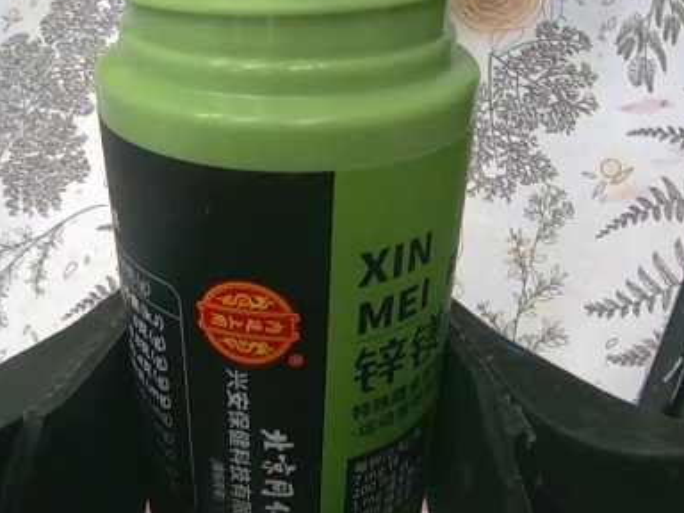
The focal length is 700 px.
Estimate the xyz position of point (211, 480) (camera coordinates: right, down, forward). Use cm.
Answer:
(-1.8, 3.1, 9.8)

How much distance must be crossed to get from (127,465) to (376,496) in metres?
0.04

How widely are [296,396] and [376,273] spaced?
0.02m

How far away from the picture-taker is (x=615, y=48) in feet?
0.94

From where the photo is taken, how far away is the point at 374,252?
8.1cm

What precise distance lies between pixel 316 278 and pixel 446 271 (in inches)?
0.83

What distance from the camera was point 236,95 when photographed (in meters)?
0.07

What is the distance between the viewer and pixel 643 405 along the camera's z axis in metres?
0.27

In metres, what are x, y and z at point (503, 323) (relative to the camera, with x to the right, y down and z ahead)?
(0.062, 0.026, 0.279)

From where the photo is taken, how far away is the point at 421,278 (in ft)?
0.29

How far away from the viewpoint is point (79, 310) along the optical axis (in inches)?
12.17

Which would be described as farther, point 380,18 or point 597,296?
point 597,296

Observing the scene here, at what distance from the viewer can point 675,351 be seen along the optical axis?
0.885ft

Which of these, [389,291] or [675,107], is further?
[675,107]

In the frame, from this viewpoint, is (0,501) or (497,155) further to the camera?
(497,155)

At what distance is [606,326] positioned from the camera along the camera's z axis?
273 millimetres

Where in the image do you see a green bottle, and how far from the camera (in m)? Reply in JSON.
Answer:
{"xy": [273, 129], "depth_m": 0.070}

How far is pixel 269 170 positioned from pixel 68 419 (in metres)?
0.04
